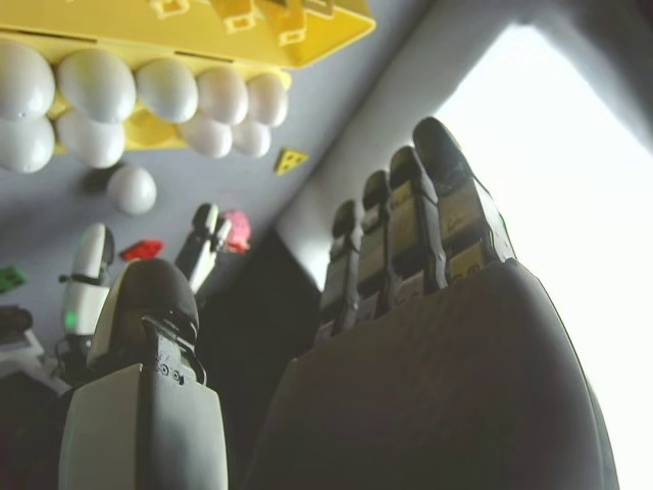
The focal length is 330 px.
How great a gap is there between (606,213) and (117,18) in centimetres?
44.4

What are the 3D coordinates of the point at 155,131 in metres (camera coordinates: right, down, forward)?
(-0.154, -0.100, 0.266)

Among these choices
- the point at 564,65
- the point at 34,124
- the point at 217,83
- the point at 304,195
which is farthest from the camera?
the point at 304,195

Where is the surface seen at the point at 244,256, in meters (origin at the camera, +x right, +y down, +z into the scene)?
(-0.210, 0.005, 0.685)

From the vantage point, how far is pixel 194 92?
22.6cm

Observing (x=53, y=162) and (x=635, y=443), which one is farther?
(x=635, y=443)

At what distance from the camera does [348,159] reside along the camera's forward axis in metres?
0.497

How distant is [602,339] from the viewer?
15.86 inches

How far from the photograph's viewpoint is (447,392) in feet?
0.197

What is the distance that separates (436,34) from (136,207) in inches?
14.38

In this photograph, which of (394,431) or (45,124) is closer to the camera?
(394,431)

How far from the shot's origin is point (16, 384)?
50.6cm

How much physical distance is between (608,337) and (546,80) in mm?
308

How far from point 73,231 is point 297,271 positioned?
15.22 inches

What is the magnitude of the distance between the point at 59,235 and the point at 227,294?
45.5cm

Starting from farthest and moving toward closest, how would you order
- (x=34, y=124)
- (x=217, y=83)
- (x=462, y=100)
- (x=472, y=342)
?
(x=462, y=100) > (x=217, y=83) > (x=34, y=124) > (x=472, y=342)

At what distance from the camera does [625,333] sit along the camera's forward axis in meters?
0.385

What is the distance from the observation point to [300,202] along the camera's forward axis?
0.585 m

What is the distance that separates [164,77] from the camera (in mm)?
209

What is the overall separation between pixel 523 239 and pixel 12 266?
56.0 centimetres

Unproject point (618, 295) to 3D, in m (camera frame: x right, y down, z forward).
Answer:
(0.312, 0.047, 0.374)

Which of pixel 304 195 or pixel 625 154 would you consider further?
pixel 304 195

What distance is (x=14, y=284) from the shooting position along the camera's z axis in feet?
1.115
